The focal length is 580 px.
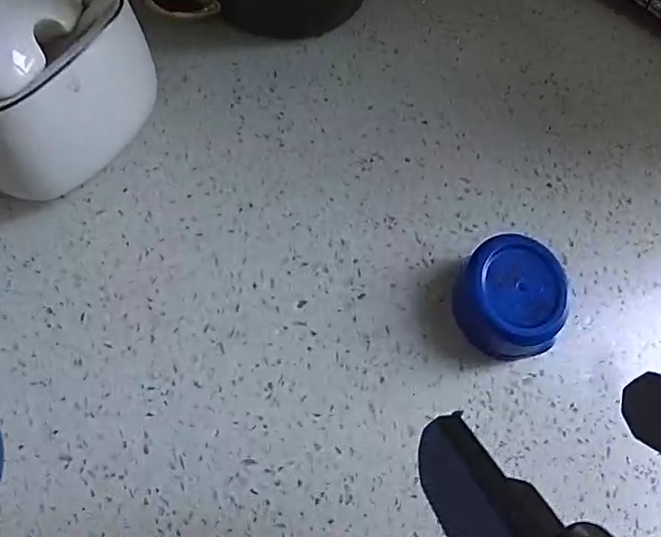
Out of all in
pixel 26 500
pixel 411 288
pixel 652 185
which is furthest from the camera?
pixel 652 185

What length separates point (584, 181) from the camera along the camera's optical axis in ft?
0.816

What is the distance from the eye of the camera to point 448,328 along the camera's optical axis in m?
0.216

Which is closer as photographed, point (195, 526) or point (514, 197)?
point (195, 526)

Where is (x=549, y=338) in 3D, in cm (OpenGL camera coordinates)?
(8.1, -2.5, -19.9)

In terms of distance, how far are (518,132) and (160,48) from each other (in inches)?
7.03

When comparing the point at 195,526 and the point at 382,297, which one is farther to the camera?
the point at 382,297

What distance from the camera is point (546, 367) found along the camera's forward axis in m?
0.213

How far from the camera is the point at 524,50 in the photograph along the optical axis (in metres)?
0.279

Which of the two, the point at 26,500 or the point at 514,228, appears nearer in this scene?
the point at 26,500

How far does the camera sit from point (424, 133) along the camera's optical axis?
25.0 cm

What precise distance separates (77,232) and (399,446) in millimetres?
152

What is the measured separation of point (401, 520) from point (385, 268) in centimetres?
9.5

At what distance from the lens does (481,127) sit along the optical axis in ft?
0.835

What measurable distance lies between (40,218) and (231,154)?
0.087 meters

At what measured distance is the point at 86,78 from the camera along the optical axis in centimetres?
18.0

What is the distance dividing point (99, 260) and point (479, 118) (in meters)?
0.181

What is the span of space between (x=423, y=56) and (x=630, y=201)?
124 mm

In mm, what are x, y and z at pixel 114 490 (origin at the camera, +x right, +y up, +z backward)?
(-73, -79, -180)

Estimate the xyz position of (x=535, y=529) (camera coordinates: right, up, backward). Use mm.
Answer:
(33, -39, -77)

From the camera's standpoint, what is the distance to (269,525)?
0.182 m

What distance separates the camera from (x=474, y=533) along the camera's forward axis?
88 mm

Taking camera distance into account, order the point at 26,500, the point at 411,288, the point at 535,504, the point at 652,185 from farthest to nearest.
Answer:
the point at 652,185 → the point at 411,288 → the point at 26,500 → the point at 535,504
